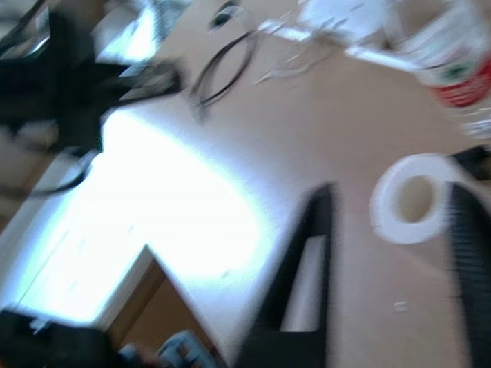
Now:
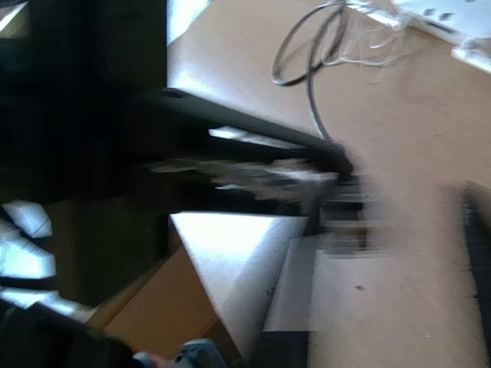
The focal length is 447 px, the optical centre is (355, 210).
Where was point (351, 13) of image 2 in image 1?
[270, 37]
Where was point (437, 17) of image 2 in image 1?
[333, 25]
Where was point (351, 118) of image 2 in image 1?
[279, 121]
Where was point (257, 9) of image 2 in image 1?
[197, 47]
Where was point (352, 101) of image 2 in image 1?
[279, 107]
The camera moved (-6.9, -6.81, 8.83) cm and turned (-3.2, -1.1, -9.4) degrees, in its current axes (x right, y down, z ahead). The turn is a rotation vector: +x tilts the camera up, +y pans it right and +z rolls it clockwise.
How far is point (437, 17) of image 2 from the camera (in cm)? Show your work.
Match in image 1: (333, 25)
Lens distortion: small
With the camera's turn undone = (333, 25) rotated by (3.2, 1.1, 9.4) degrees = (374, -5)
Parallax in x = 374 − 437 = -63 px
Pixels from centre = 374 − 355 = 19 px
Depth = (focal length × move right − pixels from centre × move ahead) / parallax = (447 × (-6.9) − 19 × 8.83) / (-63) = (-3084.3 − 167.77) / (-63) = -3252.07 / (-63) = 51.6 cm
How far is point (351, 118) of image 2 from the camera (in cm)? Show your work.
Match in image 1: (279, 121)
Lens distortion: small
With the camera's turn undone = (279, 121) rotated by (3.2, 1.1, 9.4) degrees = (305, 84)
Parallax in x = 305 − 351 = -46 px
Pixels from centre = 305 − 355 = -50 px
Depth = (focal length × move right − pixels from centre × move ahead) / parallax = (447 × (-6.9) − (-50) × 8.83) / (-46) = (-3084.3 − (-441.5)) / (-46) = -2642.8 / (-46) = 57.5 cm
